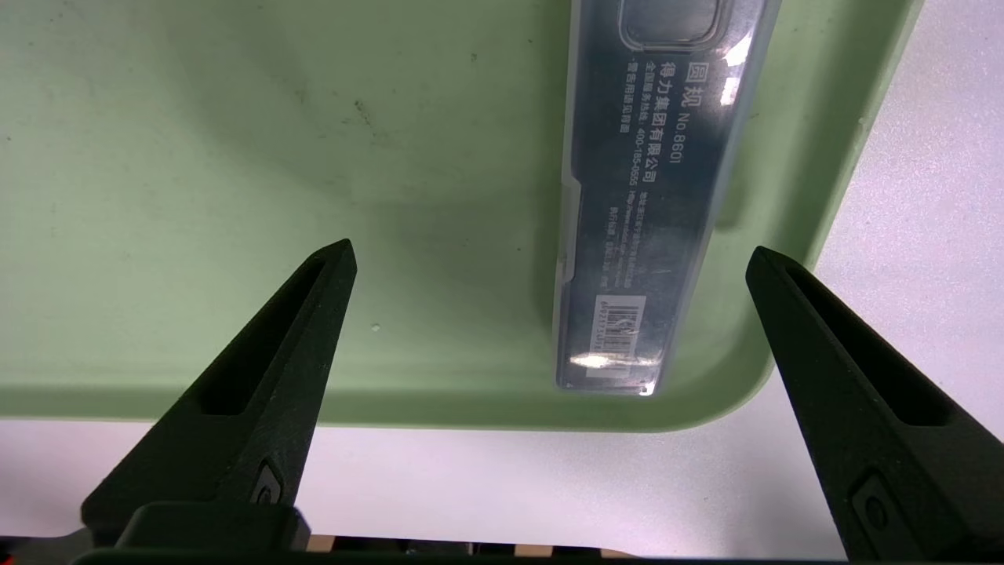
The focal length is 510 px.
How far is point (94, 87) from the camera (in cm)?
12.2
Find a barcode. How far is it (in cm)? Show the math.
Location: (618, 311)
Endpoints: (592, 333), (637, 339)
Apparent size = √((637 − 592)² + (339 − 333)²) = 45 px
Physical size ≈ 1.3 cm
Depth = focal length × physical size ÷ apparent size = 510 × 1.3 ÷ 45 = 14.7 cm
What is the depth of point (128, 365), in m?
0.196
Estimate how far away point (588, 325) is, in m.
0.140
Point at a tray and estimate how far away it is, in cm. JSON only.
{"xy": [235, 132], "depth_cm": 12.7}
